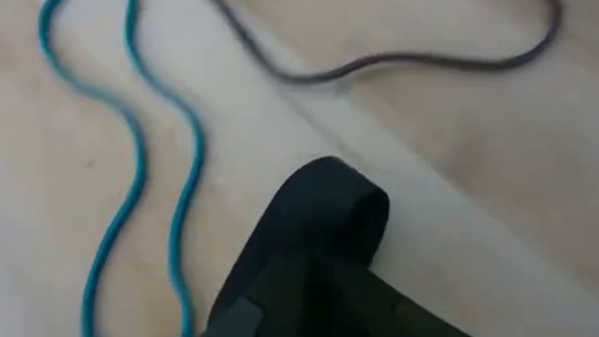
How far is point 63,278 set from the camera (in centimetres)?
12.4

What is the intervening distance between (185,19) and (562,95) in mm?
111

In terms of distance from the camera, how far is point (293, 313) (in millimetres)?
68

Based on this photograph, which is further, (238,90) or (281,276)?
(238,90)

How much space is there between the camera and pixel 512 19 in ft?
0.398

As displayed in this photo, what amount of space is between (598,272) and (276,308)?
0.258ft

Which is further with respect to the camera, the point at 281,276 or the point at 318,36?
the point at 318,36

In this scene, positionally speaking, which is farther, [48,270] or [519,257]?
[48,270]

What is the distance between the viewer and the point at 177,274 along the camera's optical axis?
117mm

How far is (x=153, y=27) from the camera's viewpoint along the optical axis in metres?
0.143

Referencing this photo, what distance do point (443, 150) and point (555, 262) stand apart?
0.120 ft

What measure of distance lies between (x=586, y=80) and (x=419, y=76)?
0.132 feet

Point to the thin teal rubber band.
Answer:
[139, 158]

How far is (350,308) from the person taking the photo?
7.1 centimetres

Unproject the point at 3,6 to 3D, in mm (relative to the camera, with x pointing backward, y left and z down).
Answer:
(-158, 113, -62)

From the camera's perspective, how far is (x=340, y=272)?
86 mm

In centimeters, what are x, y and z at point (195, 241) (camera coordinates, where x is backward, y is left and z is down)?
(-12.0, 2.9, 2.1)

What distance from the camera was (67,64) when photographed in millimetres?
145
